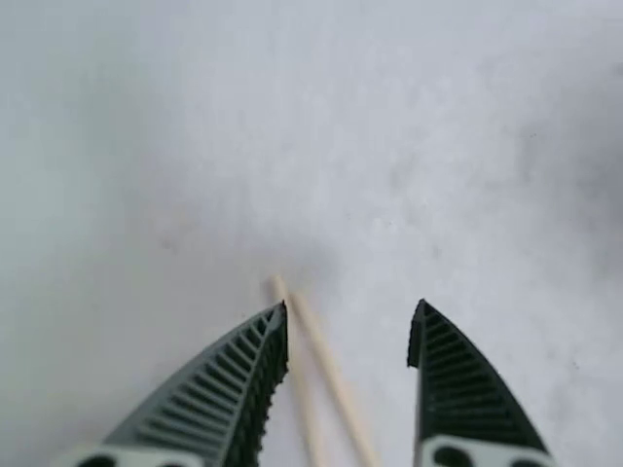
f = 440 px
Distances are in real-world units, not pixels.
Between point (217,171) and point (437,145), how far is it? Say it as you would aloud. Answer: Eighty-three millimetres
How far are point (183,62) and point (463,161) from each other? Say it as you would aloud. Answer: One hundred fourteen millimetres
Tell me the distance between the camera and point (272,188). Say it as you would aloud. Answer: One hundred sixty-seven millimetres
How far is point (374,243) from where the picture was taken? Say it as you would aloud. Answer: One hundred sixty-one millimetres
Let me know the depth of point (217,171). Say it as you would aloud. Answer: One hundred sixty-nine millimetres
